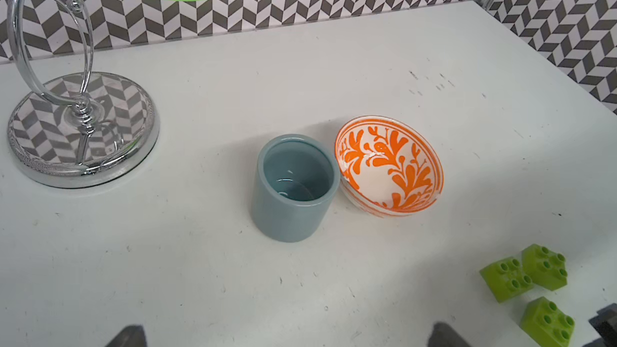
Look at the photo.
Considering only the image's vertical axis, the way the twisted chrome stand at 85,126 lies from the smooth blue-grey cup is up.
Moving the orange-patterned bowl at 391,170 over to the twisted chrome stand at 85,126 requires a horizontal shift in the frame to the left.
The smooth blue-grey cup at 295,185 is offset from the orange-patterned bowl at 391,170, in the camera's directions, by 4 inches to the left, 0 inches down and 1 inch back.
